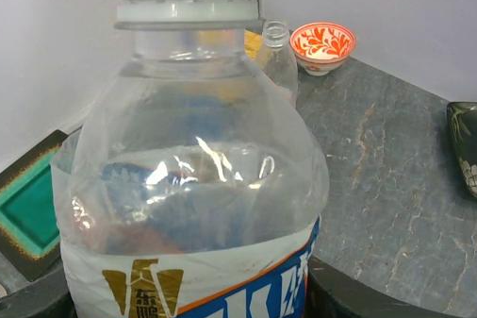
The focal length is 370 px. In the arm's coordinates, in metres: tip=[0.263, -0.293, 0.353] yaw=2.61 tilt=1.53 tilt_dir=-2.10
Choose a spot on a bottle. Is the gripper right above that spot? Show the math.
Bottle: pixel (191, 180)
Spot straight below the gripper: (200, 238)
Error right in the image: about 0.008 m (as if seen from straight overhead; perspective puts the point's pixel left of the landing spot)
Error up in the image: about -0.033 m (as if seen from straight overhead; perspective puts the point's pixel above the landing spot)
Image right, in the arm's axes = (cos(yaw), sin(yaw)) = (cos(2.61), sin(2.61)) = (-0.862, 0.507)
Image up, in the arm's axes = (-sin(yaw), cos(yaw)) = (-0.507, -0.862)
Move = error right * image right + error up * image up = 0.008 * (-0.862, 0.507) + (-0.033) * (-0.507, -0.862) = (0.010, 0.033) m
Goal = tip + move = (0.263, -0.293) + (0.010, 0.033) = (0.273, -0.260) m
Length of the move = sqrt(0.010^2 + 0.033^2) = 0.034 m
Lined up (within 0.02 m)? 0.034 >= 0.02, so no
